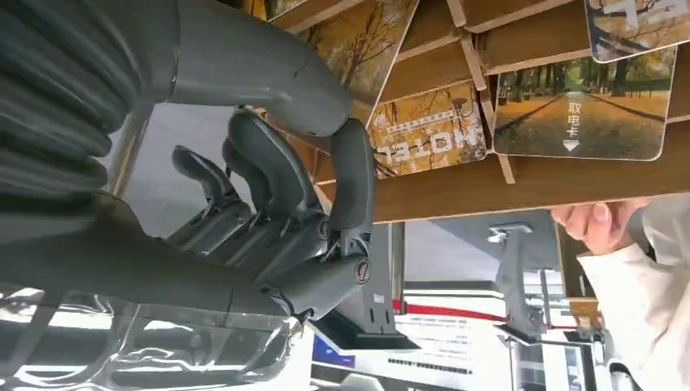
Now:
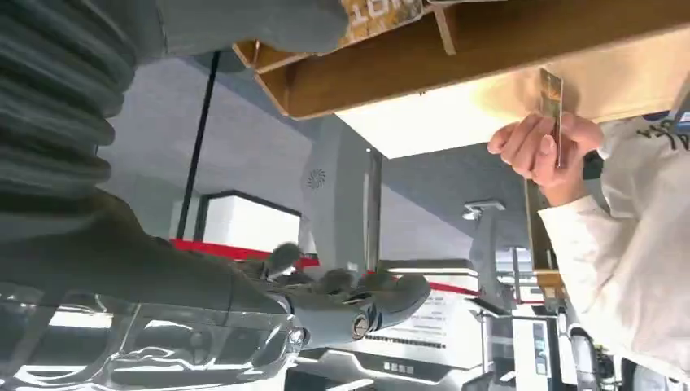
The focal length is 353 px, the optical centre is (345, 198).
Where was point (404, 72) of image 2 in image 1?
[462, 191]
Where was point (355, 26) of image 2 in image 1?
[418, 158]
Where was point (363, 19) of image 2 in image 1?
[426, 153]
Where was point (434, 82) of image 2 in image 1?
[493, 207]
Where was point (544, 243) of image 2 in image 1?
[576, 270]
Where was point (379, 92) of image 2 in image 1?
[436, 209]
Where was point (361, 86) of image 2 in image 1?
[418, 200]
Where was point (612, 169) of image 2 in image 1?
[652, 210]
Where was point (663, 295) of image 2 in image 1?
out of view
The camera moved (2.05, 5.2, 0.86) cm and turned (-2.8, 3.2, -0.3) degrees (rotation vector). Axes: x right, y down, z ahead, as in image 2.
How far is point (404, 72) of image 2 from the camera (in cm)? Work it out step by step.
Match in image 1: (462, 191)
Lens distortion: small
Corrected for the turn = (462, 191) rotated by (2.8, -3.2, 0.3) degrees = (441, 175)
Parallax in y = 175 - 72 = 103 px
Pixels from centre = 175 - 198 = -23 px
Depth = (focal length * move down - pixels from centre * move ahead) / parallax = (353 * 5.2 - (-23) * 0.86) / 103 = (1835.6 - (-19.78)) / 103 = 1855.38 / 103 = 18.0 cm
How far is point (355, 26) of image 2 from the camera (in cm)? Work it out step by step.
Match in image 1: (418, 158)
Lens distortion: small
Corrected for the turn = (418, 158) rotated by (2.8, -3.2, 0.3) degrees = (398, 141)
Parallax in y = 141 - 26 = 115 px
Pixels from centre = 141 - 198 = -57 px
Depth = (focal length * move down - pixels from centre * move ahead) / parallax = (353 * 5.2 - (-57) * 0.86) / 115 = (1835.6 - (-49.02)) / 115 = 1884.62 / 115 = 16.4 cm
